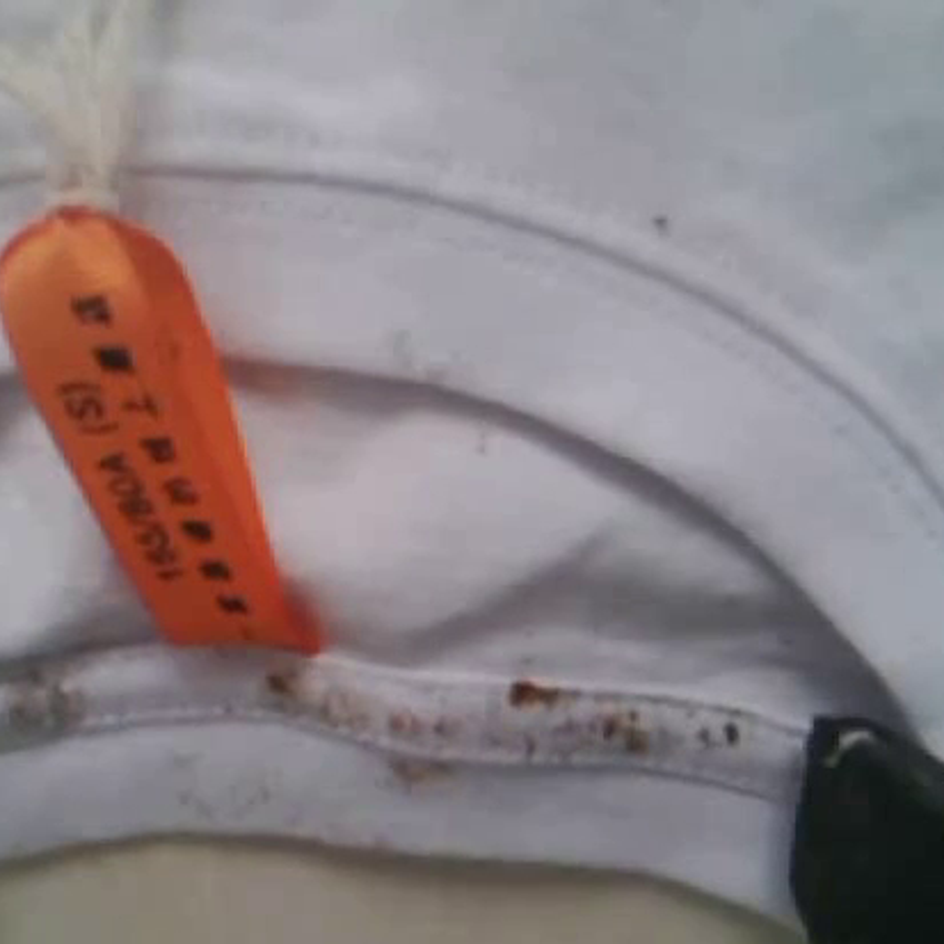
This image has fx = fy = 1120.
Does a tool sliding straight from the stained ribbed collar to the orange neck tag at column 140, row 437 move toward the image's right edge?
no

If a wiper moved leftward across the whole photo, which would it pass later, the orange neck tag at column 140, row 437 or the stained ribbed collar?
the orange neck tag

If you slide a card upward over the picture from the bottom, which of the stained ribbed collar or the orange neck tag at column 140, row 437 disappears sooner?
the stained ribbed collar

